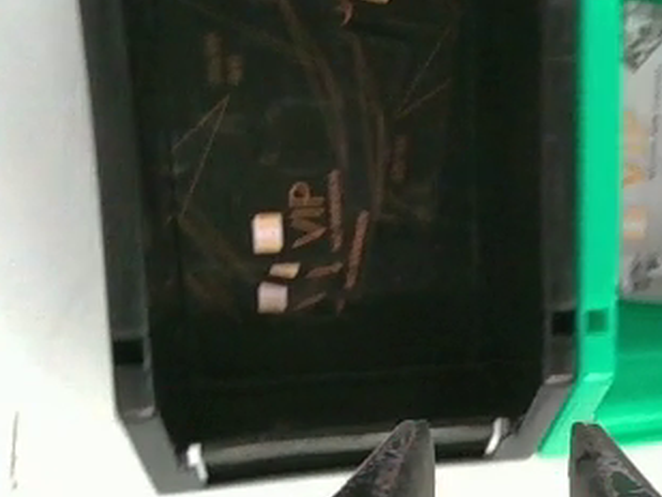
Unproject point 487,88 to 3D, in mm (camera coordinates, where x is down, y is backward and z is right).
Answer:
(-51, -299, 51)

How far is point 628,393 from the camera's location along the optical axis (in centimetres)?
28.9

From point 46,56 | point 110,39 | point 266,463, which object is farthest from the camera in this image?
point 46,56

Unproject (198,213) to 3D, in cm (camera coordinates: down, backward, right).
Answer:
(-1.0, -30.6, -4.0)

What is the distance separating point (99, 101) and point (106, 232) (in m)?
0.030

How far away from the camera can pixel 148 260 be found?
0.797 ft

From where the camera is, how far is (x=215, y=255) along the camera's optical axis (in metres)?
0.308

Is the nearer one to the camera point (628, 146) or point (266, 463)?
point (266, 463)

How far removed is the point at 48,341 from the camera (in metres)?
0.313

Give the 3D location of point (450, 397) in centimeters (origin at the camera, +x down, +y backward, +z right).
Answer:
(4.8, -29.5, 3.9)

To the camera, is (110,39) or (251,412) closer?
(110,39)

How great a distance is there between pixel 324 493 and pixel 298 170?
0.371 feet

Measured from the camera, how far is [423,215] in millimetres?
312

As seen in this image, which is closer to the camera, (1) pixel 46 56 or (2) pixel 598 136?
(2) pixel 598 136

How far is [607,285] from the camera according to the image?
24.1cm

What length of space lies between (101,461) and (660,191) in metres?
0.211

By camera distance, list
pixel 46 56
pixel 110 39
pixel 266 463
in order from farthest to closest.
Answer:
pixel 46 56 → pixel 266 463 → pixel 110 39

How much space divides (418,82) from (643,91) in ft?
0.253

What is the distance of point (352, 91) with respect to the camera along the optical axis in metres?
0.305

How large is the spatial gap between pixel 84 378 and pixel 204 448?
0.060 metres

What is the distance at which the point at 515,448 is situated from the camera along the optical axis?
282mm

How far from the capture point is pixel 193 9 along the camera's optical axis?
0.982 ft

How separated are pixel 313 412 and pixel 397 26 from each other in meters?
0.126
